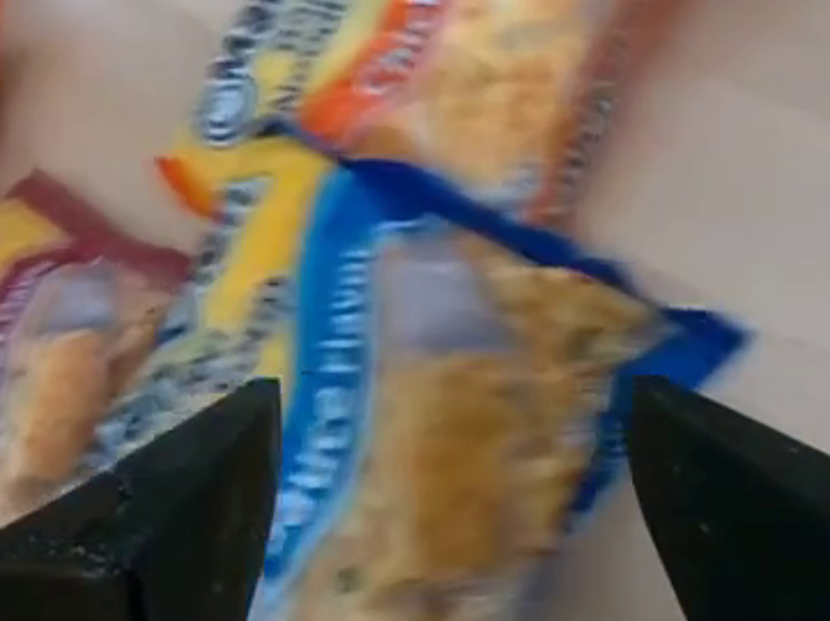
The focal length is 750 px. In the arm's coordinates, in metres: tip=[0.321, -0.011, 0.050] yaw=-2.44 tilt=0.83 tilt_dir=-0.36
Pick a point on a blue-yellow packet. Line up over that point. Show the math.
Blue-yellow packet: at (444, 412)
Where the gripper would land: (492, 420)
Gap right in the image: about -0.007 m
Gap up in the image: about 0.001 m
Image right, in the arm's axes = (cos(yaw), sin(yaw)) = (cos(-2.44), sin(-2.44)) = (-0.764, -0.645)
Image up, in the arm's axes = (-sin(yaw), cos(yaw)) = (0.645, -0.764)
Move = gap right * image right + gap up * image up = -0.007 * (-0.764, -0.645) + 0.001 * (0.645, -0.764) = (0.006, 0.004) m
Goal = tip + move = (0.321, -0.011) + (0.006, 0.004) = (0.327, -0.007) m
Length of the move = sqrt(0.006^2 + 0.004^2) = 0.007 m
Lined up before moving (within 0.02 m)? 0.007 < 0.02, so yes
